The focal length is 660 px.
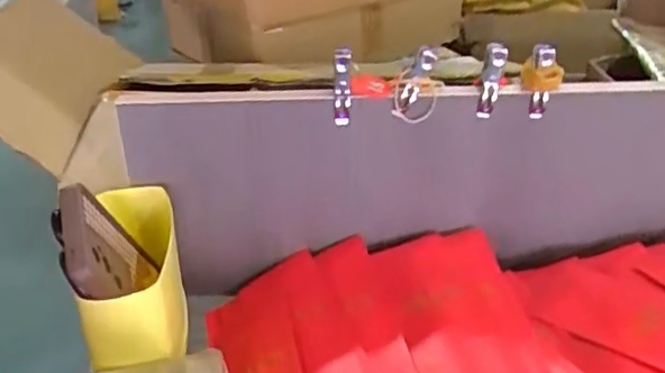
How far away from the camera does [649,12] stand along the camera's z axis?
3.311 ft

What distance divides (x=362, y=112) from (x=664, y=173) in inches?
11.16

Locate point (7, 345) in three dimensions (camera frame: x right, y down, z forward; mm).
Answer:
(-842, 412, 1703)

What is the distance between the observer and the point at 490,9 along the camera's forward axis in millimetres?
1871

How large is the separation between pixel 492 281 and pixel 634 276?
123mm

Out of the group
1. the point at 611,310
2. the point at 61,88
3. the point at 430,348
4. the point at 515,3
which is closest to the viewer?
the point at 430,348

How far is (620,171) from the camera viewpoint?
591 millimetres

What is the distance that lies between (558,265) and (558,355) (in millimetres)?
124

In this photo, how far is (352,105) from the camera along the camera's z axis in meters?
0.539

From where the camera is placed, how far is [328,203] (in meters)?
0.626

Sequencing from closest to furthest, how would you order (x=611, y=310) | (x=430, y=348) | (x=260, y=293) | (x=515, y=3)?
(x=430, y=348)
(x=611, y=310)
(x=260, y=293)
(x=515, y=3)

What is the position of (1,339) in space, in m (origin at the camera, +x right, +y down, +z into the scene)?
(-0.870, 0.403, 1.729)

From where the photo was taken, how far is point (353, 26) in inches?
40.59

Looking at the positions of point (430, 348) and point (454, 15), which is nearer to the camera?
point (430, 348)

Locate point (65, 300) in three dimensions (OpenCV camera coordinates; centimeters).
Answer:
(-69.3, 29.6, 170.9)

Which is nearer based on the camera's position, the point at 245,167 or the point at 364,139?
the point at 364,139

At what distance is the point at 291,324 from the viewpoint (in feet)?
1.747

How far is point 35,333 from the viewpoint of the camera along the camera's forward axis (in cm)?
169.8

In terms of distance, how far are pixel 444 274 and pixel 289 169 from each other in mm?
172

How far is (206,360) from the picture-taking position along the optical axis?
46.4 cm

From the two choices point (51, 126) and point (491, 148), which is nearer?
point (491, 148)

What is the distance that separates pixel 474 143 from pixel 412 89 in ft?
0.251

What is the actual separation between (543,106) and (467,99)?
0.064 m
